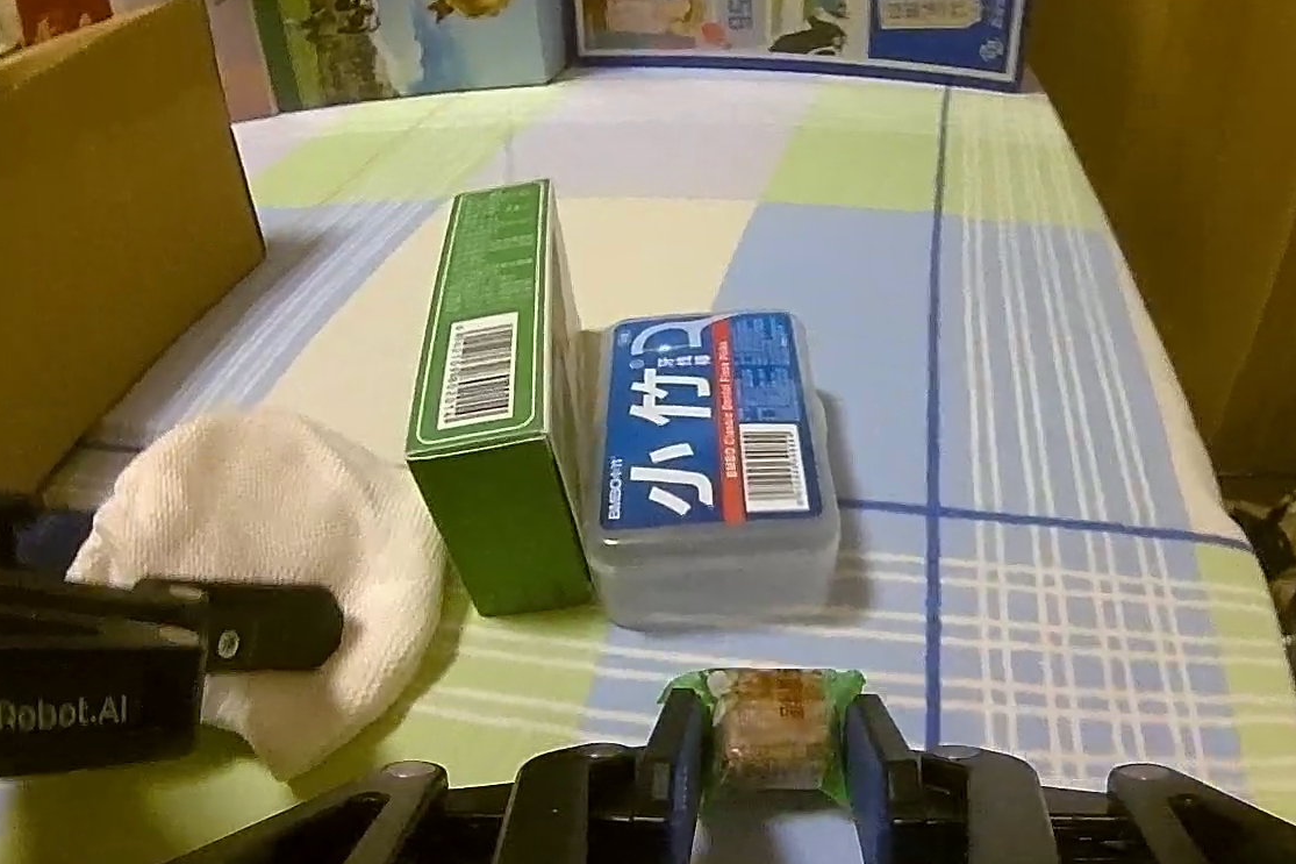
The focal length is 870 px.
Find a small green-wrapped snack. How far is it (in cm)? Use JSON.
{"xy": [778, 721], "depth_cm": 13.9}
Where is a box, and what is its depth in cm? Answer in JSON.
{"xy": [494, 454], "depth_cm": 16.7}
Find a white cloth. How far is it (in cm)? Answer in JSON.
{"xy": [242, 495], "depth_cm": 17.0}
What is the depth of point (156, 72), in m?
0.239
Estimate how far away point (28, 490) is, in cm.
22.6
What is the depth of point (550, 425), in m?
0.171
